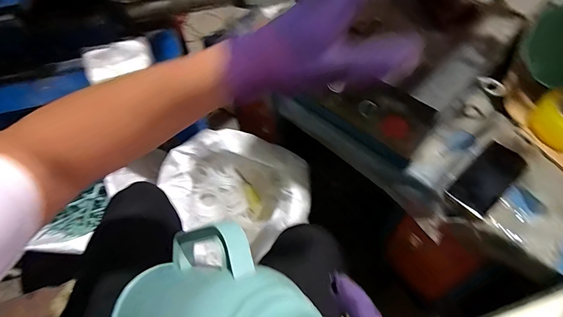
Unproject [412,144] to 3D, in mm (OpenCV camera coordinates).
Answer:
(231, -24, 584)

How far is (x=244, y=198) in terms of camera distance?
2.817ft

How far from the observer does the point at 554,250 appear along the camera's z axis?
515 mm

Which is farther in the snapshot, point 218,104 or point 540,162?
point 540,162

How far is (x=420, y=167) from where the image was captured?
60.9 centimetres

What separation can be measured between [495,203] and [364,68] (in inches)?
17.86

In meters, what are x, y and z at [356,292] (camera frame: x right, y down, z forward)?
(0.063, 0.114, 0.281)

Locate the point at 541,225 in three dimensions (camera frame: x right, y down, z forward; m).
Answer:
(0.421, 0.109, 0.536)

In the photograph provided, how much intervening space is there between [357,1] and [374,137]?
408 millimetres

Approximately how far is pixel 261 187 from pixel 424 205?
15.69 inches

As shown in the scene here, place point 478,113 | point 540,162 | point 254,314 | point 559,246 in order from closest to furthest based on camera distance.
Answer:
point 254,314 → point 559,246 → point 540,162 → point 478,113

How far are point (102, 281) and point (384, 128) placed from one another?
0.524 m

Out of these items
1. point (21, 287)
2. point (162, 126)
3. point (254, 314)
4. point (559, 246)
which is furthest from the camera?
point (21, 287)

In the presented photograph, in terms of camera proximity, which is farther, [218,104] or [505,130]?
[505,130]

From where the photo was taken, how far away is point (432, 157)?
2.036 ft

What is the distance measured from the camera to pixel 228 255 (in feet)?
1.065

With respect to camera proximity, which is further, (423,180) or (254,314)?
(423,180)

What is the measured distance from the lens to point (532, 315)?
451 mm

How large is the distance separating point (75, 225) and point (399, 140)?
0.853 metres

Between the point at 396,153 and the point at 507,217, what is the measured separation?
0.669ft

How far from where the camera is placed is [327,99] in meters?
0.646

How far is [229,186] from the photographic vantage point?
86.7 cm

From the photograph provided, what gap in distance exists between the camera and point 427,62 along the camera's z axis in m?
0.542
